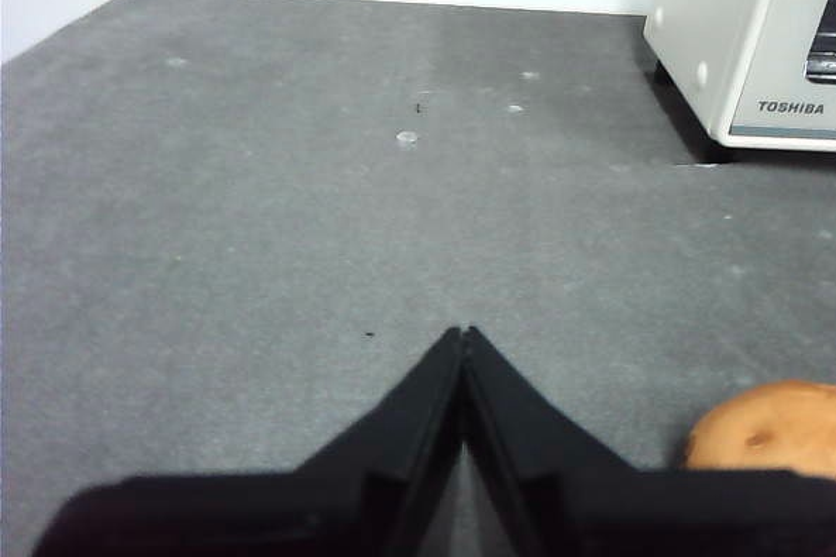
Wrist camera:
| horizontal and vertical TCP correction for the potato at pixel (804, 437) | 4.1 in to the right and 2.4 in down. |
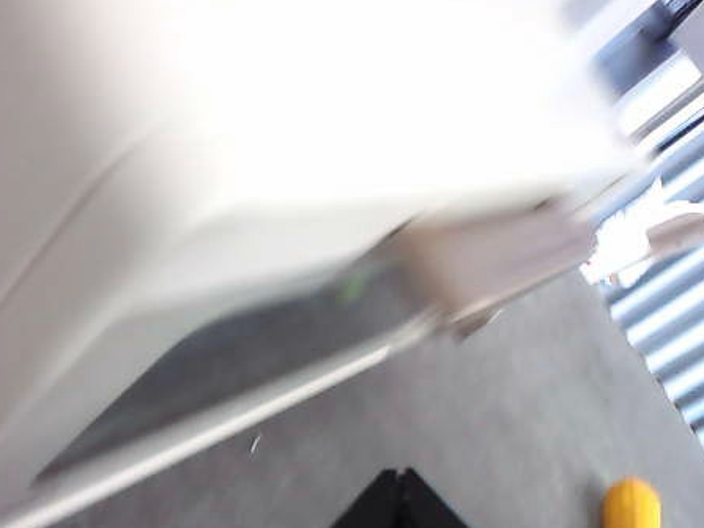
| horizontal and vertical TCP correction for the blurred oven at pixel (276, 205) | 0.8 in to the left and 2.1 in up. |
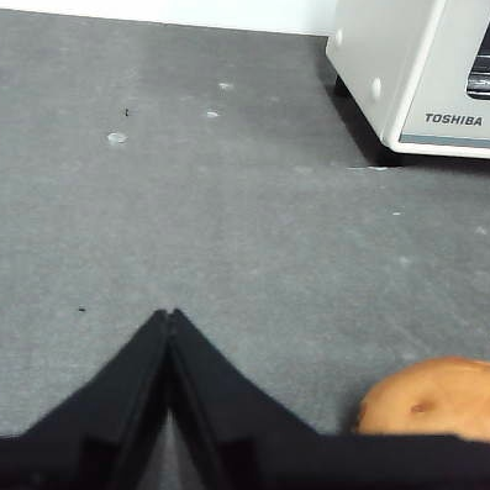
| horizontal and vertical TCP correction for the potato at pixel (467, 407) | 4.0 in to the right and 2.3 in down. |
